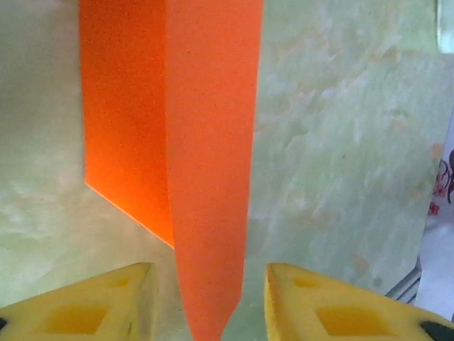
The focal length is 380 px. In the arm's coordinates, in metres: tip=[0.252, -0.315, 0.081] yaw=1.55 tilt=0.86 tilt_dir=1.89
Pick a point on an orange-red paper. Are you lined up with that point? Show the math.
Orange-red paper: pixel (198, 9)
Where the gripper would land if it went straight down: (73, 186)
Offset right in the picture ≈ 0.054 m
Offset up in the picture ≈ 0.065 m
Picture right, in the arm's axes = (cos(yaw), sin(yaw)) = (cos(1.55), sin(1.55)) = (0.021, 1.000)
Picture up, in the arm's axes = (-sin(yaw), cos(yaw)) = (-1.000, 0.021)
Move = offset right · picture right + offset up · picture up = 0.054 · (0.021, 1.000) + 0.065 · (-1.000, 0.021) = (-0.064, 0.055) m
Goal = tip + move = (0.252, -0.315) + (-0.064, 0.055) = (0.188, -0.260) m
Length of the move = √((-0.064)² + 0.055²) = 0.084 m
Lined up (within 0.02 m)? 0.084 ≥ 0.02, so no
